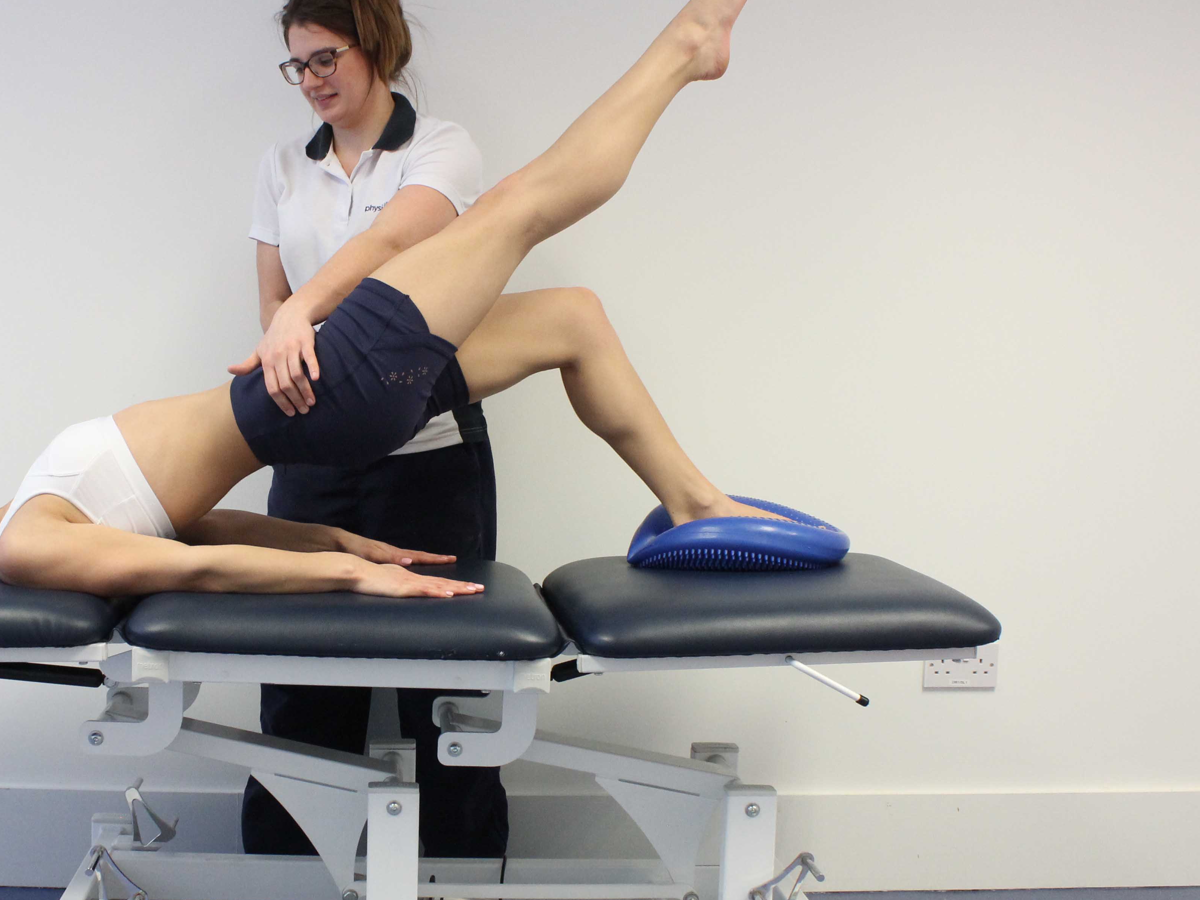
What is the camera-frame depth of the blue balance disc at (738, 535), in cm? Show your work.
Edge pixels: (631, 540), (849, 540)
Actual size parallel to the image plane ≈ 27.2 cm
Size in pixels = 849 − 631 = 218 px
Focal length ≈ 1250 px
Depth = focal length × actual size ÷ size in pixels = 1250 × 27.2 ÷ 218 = 156.0 cm
